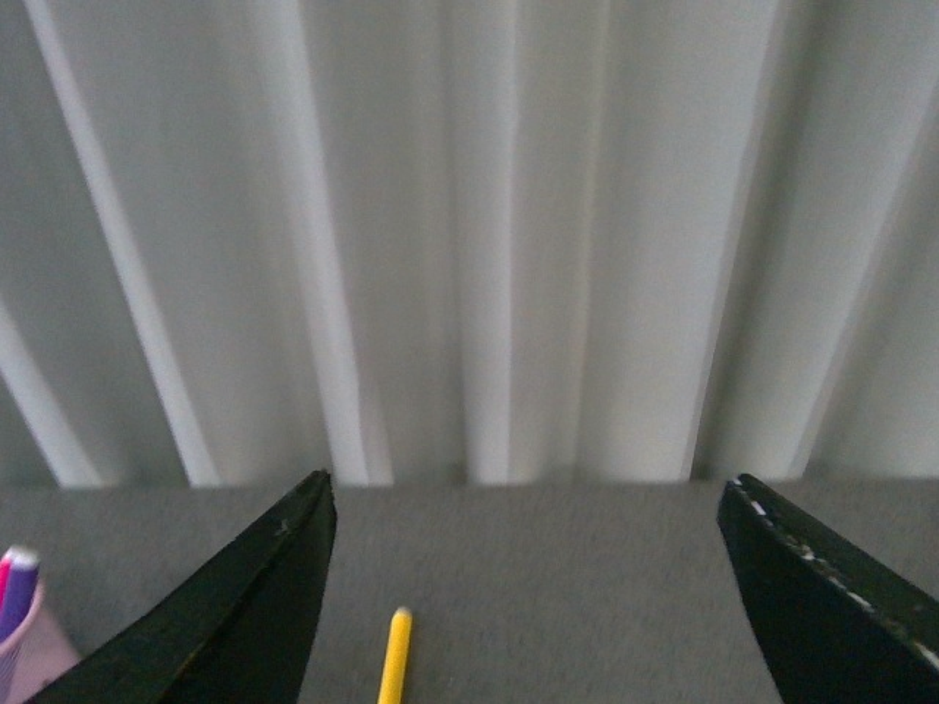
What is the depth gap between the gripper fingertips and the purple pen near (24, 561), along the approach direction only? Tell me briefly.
Estimated 18.4 cm.

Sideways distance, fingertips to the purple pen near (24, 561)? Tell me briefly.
29.9 cm to the left or so.

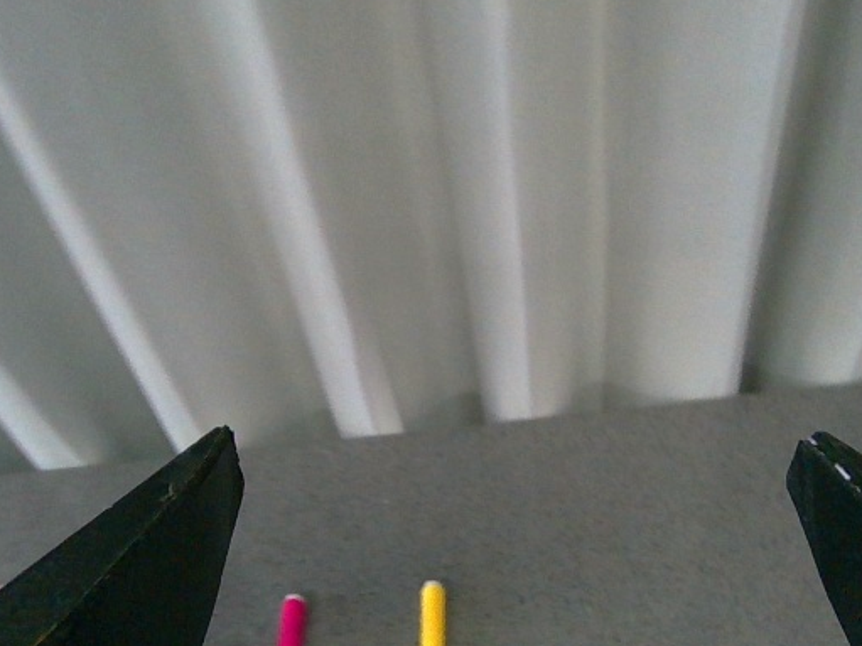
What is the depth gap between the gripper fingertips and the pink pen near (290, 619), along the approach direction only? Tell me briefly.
Estimated 22.2 cm.

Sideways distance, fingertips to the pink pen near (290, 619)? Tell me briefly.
12.0 cm to the left or so.

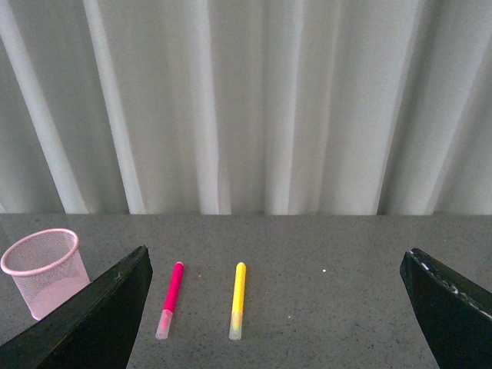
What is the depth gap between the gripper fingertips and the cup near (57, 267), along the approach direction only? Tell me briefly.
Estimated 19.9 cm.

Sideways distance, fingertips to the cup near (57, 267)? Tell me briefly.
24.2 cm to the left or so.

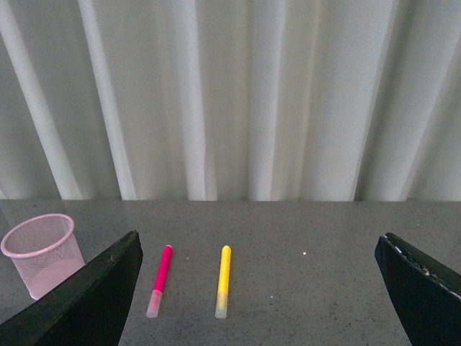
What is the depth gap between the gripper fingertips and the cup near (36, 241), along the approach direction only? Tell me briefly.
Estimated 24.2 cm.

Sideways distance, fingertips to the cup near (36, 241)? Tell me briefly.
30.0 cm to the left or so.

